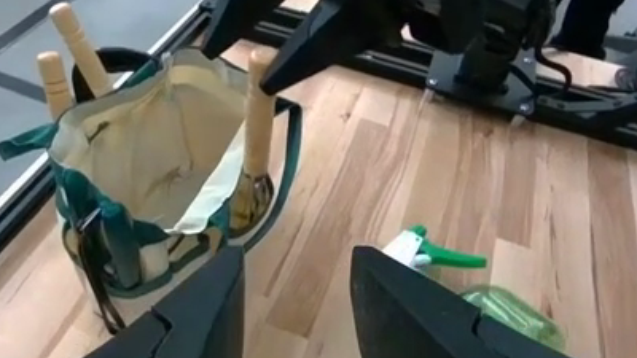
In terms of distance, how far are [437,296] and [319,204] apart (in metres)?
0.437

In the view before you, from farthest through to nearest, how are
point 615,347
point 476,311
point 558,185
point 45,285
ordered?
point 558,185 → point 615,347 → point 45,285 → point 476,311

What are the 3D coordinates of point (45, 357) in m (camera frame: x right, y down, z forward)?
(-0.209, 0.137, 0.368)

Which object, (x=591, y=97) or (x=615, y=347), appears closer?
(x=615, y=347)

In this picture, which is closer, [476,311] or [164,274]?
[476,311]

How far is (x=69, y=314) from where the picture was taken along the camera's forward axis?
1.296ft

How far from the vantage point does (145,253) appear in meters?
0.303

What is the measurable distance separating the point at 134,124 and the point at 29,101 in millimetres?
1657

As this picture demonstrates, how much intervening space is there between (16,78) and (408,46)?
1.743 metres

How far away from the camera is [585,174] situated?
0.612m

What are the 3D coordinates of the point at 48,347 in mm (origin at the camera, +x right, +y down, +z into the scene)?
(-209, 131, 373)

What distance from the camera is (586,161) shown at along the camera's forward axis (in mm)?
626

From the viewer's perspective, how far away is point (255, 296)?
43.5 cm

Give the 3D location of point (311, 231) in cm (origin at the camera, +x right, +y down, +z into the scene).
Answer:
(-0.8, 5.0, 49.5)

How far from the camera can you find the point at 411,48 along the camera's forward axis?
707 mm

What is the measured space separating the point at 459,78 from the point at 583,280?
275mm

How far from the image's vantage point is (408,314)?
0.078m

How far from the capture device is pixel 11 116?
5.639 feet

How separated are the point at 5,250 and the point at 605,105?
66.0cm

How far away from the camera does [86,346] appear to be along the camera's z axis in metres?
0.379

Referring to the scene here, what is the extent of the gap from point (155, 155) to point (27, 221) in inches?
5.28

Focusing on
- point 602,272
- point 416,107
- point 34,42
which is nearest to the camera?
point 602,272

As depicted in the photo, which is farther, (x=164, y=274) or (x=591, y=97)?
(x=591, y=97)
